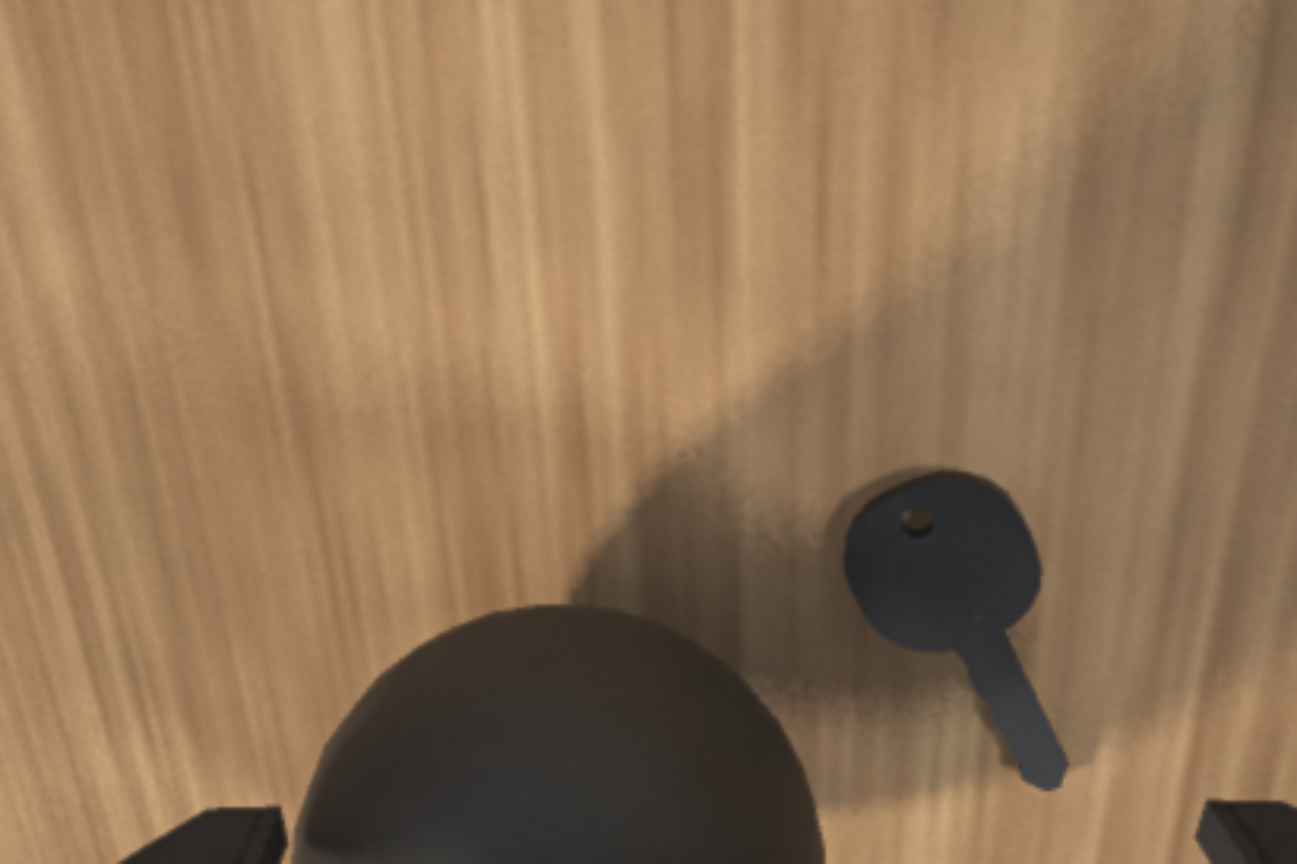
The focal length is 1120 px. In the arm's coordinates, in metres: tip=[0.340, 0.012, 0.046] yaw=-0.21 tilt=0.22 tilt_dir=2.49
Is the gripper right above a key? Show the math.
Key: pixel (960, 596)
Going straight down, the gripper lands at: (758, 701)
Offset right in the image: about 0.023 m
Offset up in the image: about 0.012 m
Image right, in the arm's axes = (cos(yaw), sin(yaw)) = (cos(-0.21), sin(-0.21)) = (0.978, -0.208)
Image up, in the arm's axes = (-sin(yaw), cos(yaw)) = (0.208, 0.978)
Move = offset right * image right + offset up * image up = 0.023 * (0.978, -0.208) + 0.012 * (0.208, 0.978) = (0.025, 0.007) m
New position = tip + move = (0.340, 0.012) + (0.025, 0.007) = (0.365, 0.019) m
Distance to move = sqrt(0.025^2 + 0.007^2) = 0.026 m
Lined up (within 0.02 m)? 0.026 >= 0.02, so no
